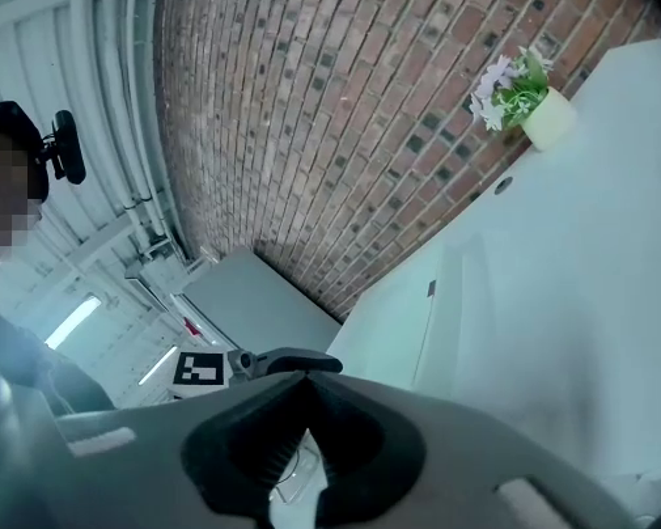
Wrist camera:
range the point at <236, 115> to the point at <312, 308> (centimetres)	110.5
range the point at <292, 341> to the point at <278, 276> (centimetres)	41.3
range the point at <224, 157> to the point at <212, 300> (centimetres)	79.2
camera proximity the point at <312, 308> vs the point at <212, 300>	point at <212, 300>
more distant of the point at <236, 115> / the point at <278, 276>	point at <278, 276>
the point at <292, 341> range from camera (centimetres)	103.0
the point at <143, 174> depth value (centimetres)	106.3
